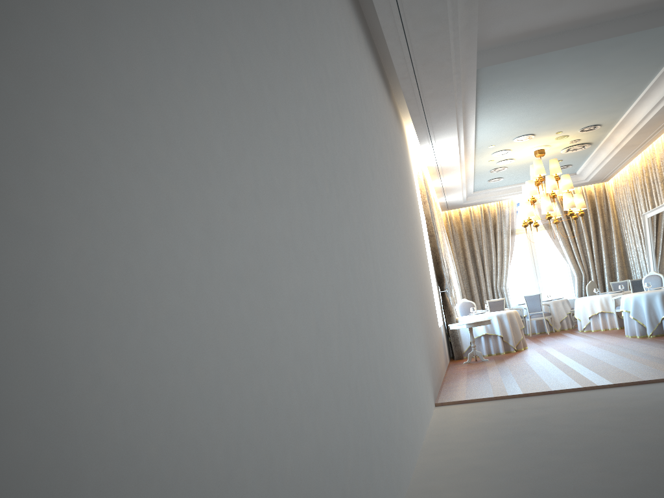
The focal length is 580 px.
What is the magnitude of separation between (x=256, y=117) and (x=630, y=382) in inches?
239

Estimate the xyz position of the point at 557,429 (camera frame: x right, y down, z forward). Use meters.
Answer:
(1.95, 1.56, 4.97)

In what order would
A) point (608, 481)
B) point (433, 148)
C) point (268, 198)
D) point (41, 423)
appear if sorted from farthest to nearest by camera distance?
1. point (433, 148)
2. point (608, 481)
3. point (268, 198)
4. point (41, 423)

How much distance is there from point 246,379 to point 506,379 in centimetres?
719

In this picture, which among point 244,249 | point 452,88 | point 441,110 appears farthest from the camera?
point 441,110

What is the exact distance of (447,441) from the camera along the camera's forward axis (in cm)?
511

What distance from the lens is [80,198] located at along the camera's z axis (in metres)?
1.01

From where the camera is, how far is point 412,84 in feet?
24.7

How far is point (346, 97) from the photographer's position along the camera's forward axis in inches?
167

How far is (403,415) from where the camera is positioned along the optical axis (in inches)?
169

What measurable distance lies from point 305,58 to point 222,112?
1443mm

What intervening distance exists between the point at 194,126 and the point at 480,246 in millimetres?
17300

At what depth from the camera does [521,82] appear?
874cm

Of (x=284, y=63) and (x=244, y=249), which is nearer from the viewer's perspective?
(x=244, y=249)

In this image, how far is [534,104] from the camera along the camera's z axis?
32.4ft

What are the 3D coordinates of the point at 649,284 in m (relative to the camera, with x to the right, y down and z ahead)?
(6.41, 0.73, 11.61)

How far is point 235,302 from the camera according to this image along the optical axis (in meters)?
1.59

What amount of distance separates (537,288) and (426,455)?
14.2 m

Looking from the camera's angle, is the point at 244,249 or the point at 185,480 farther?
the point at 244,249

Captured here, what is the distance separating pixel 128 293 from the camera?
1.10 m

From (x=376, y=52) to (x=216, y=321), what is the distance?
6.54 meters

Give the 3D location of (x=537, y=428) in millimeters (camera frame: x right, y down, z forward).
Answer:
(1834, 1598, 5124)

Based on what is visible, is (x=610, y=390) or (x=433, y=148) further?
(x=433, y=148)
